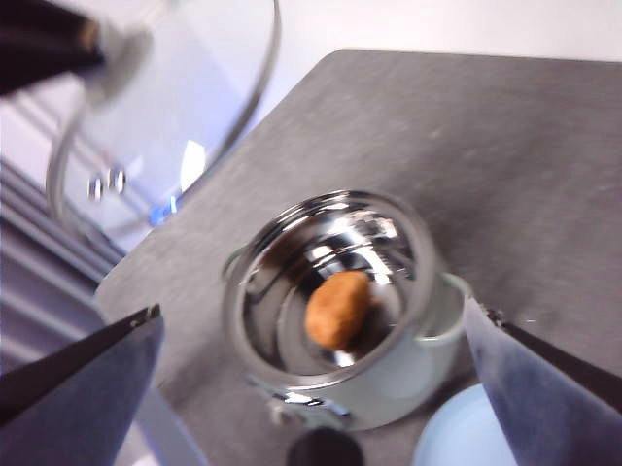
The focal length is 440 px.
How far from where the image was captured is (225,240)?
2.560ft

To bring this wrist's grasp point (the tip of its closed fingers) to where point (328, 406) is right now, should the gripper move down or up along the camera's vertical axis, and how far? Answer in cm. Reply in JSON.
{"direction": "down", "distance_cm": 13.1}

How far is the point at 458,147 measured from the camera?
0.67m

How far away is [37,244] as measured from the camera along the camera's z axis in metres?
1.39

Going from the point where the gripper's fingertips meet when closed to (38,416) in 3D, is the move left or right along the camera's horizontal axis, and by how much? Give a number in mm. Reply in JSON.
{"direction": "left", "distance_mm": 48}

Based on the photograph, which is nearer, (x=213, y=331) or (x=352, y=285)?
(x=352, y=285)

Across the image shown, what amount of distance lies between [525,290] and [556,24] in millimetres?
430

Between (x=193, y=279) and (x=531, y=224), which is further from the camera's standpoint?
(x=193, y=279)

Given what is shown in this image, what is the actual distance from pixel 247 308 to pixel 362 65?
659 mm

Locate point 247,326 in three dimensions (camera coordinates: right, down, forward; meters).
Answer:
(-0.079, 0.106, 0.486)

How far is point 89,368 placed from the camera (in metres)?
0.09

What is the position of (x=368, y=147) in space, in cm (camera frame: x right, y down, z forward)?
(8.7, -14.8, 76.6)

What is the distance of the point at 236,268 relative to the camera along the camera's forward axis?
1.665 feet

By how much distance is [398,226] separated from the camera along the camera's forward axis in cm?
47.2

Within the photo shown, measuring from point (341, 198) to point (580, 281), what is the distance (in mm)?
272

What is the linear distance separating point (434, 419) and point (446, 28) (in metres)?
0.68

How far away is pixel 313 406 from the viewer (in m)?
0.39

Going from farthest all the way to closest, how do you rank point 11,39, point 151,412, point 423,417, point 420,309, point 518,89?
point 518,89 > point 151,412 > point 423,417 > point 420,309 > point 11,39

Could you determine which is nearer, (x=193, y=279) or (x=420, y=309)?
(x=420, y=309)

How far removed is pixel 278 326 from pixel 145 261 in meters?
0.42

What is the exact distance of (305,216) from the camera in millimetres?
526

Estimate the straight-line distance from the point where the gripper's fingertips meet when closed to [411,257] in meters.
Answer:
0.35

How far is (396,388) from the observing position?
1.333ft

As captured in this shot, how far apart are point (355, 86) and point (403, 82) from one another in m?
0.11

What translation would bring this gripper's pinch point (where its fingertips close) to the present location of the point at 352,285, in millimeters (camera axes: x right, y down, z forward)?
(37, 33, 343)

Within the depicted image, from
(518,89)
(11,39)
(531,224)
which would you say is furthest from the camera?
(518,89)

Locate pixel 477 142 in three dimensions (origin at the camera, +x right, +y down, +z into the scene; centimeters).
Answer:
(23.8, -13.4, 65.9)
